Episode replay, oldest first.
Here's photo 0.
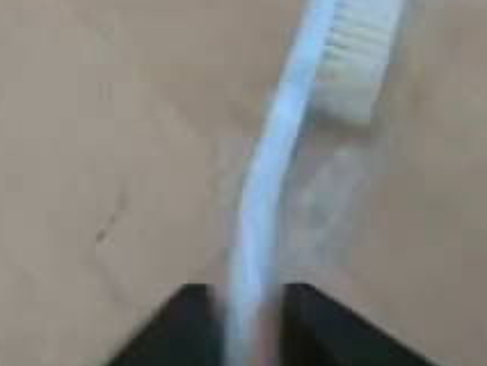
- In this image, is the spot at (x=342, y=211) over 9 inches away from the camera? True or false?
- False.
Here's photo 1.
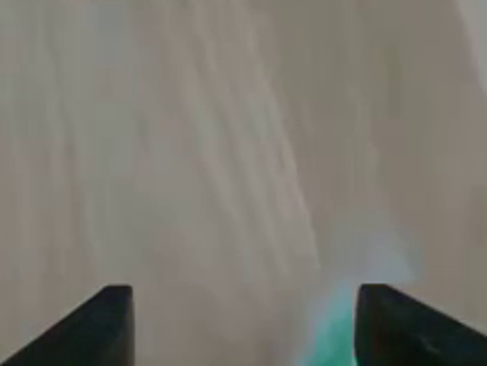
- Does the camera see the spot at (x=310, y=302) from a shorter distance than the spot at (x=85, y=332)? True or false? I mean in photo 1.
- False.
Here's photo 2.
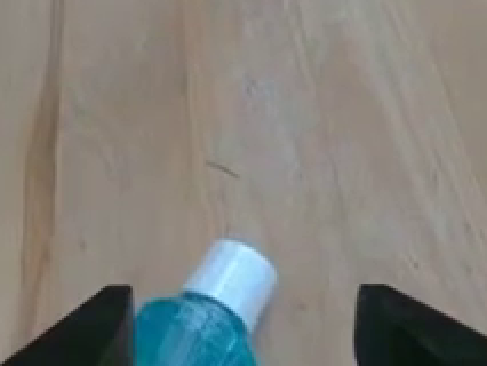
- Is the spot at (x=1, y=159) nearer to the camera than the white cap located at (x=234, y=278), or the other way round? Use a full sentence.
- Between the spot at (x=1, y=159) and the white cap located at (x=234, y=278), the nearer to the camera turns out to be the white cap located at (x=234, y=278).
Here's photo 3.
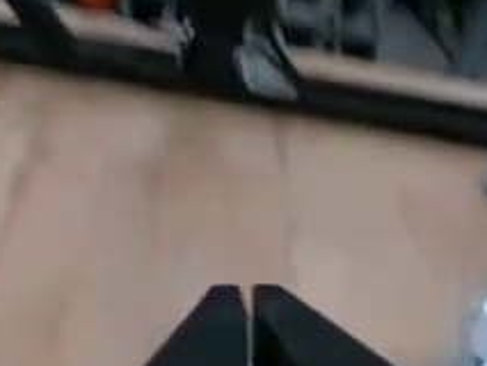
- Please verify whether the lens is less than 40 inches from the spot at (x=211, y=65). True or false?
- True.
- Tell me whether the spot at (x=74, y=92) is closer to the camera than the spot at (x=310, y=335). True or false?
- False.
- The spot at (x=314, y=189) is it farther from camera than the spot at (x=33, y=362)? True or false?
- True.
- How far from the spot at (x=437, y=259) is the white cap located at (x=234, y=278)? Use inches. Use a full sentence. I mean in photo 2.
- Going straight from the white cap located at (x=234, y=278) to the spot at (x=437, y=259) covers 2.8 inches.
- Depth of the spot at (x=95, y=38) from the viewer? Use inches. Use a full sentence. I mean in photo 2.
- From the lens, the spot at (x=95, y=38) is about 11.0 inches away.
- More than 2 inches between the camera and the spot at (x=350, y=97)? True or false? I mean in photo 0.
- True.
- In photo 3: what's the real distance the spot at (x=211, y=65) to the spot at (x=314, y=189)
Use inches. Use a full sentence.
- The Euclidean distance from the spot at (x=211, y=65) to the spot at (x=314, y=189) measures 6.5 inches.
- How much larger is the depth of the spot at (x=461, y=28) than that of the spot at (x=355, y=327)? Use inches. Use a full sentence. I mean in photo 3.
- The distance from the camera to the spot at (x=461, y=28) exceeds that to the spot at (x=355, y=327) by 98.0 inches.
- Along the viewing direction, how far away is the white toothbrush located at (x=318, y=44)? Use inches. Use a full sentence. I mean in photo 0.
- From the lens, the white toothbrush located at (x=318, y=44) is about 3.9 inches away.
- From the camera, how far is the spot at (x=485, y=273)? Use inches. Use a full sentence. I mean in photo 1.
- The scene depth at the spot at (x=485, y=273) is 6.4 inches.
